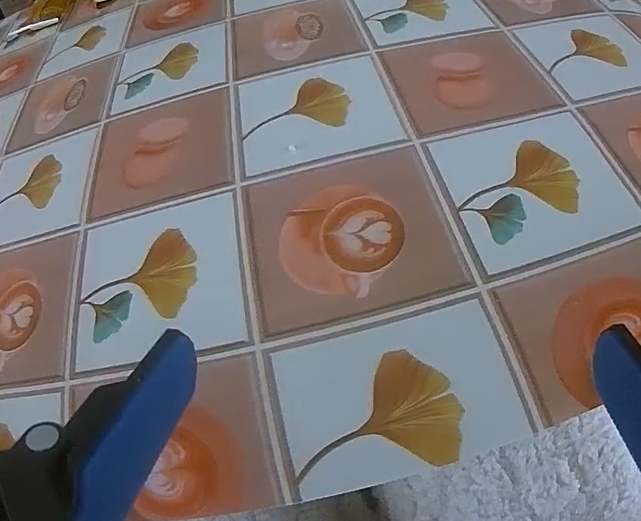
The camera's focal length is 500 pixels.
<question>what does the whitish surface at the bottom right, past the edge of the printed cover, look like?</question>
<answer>it looks fluffy and textured, like a shaggy rug or carpet.</answer>
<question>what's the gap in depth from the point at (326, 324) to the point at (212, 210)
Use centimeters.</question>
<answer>4.7</answer>
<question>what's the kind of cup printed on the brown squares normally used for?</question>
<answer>drinking coffee</answer>
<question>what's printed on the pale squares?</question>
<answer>they have yellow fan-shaped leaves on them, some with a smaller teal leaf too.</answer>
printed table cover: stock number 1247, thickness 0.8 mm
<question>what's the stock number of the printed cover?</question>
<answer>the printed cover's stock number is 1247.</answer>
